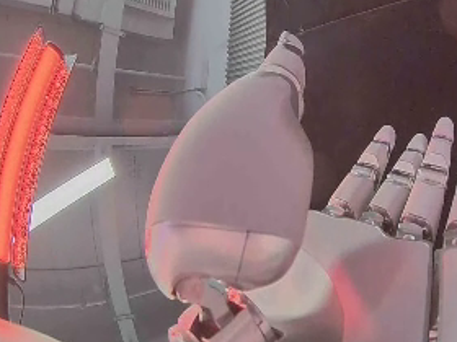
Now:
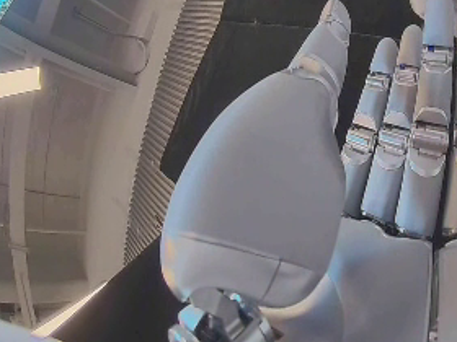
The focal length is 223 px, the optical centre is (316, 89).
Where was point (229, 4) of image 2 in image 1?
[270, 22]
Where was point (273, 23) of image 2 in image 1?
[320, 24]
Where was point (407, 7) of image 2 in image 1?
out of view
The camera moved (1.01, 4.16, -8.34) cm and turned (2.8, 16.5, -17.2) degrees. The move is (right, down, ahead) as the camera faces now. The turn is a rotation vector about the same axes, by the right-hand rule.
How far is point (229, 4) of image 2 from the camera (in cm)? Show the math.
Same point in image 1: (270, 22)
Lens distortion: too large to triangulate
Depth by eye ≈ 112.7 cm
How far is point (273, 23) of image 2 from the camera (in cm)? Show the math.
Same point in image 1: (320, 24)
Lens distortion: too large to triangulate
Depth by eye ≈ 96.6 cm
